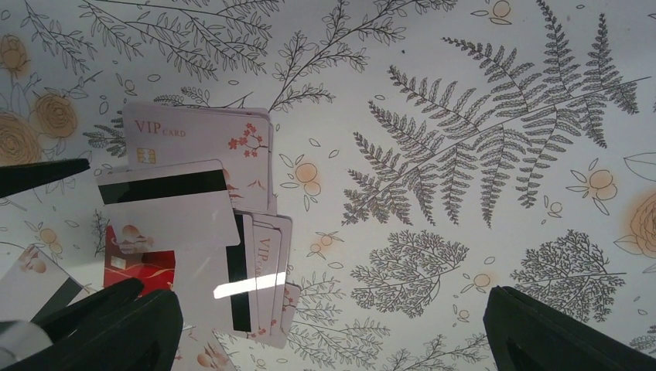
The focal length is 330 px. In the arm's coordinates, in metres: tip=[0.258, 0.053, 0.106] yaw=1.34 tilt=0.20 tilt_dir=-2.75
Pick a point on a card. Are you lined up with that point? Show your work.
Card: pixel (167, 201)
Spot straight below the gripper: (359, 199)
Offset right in the image ≈ -0.117 m
Offset up in the image ≈ -0.003 m
Image right, in the arm's axes = (cos(yaw), sin(yaw)) = (cos(1.34), sin(1.34)) = (0.229, 0.973)
Image up, in the arm's axes = (-sin(yaw), cos(yaw)) = (-0.973, 0.229)
Move = offset right × image right + offset up × image up = -0.117 × (0.229, 0.973) + (-0.003) × (-0.973, 0.229) = (-0.024, -0.115) m
Goal = tip + move = (0.258, 0.053) + (-0.024, -0.115) = (0.234, -0.062) m
Distance to move = √((-0.024)² + (-0.115)²) = 0.117 m
Lined up (within 0.02 m)? 0.117 ≥ 0.02, so no
